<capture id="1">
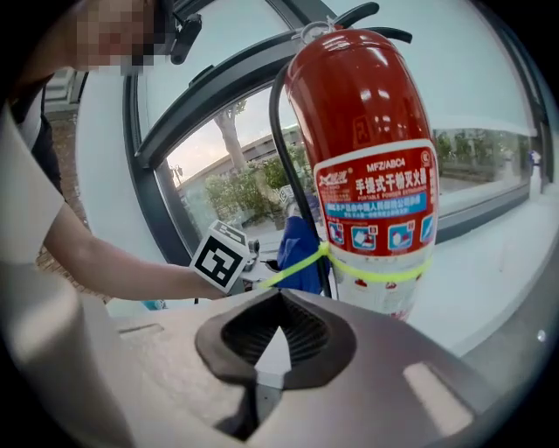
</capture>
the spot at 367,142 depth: 7cm
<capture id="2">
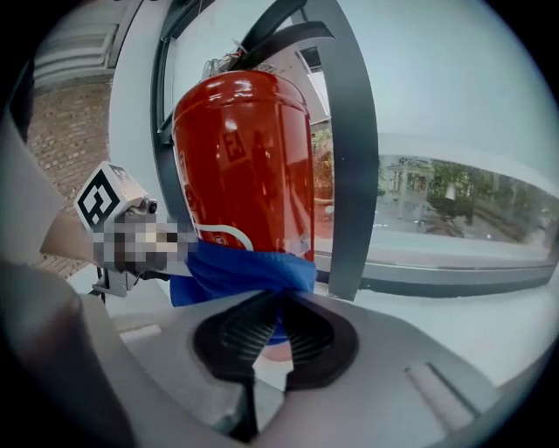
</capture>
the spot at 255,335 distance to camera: 8cm
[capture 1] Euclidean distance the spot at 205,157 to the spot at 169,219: 38cm
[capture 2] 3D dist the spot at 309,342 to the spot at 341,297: 31cm
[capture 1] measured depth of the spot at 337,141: 8cm
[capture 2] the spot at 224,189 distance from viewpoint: 9cm
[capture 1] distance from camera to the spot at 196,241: 70cm
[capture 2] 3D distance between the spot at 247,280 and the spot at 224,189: 8cm
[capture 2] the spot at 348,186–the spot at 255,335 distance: 24cm
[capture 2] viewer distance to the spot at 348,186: 21cm
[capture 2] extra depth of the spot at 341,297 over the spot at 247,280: 21cm
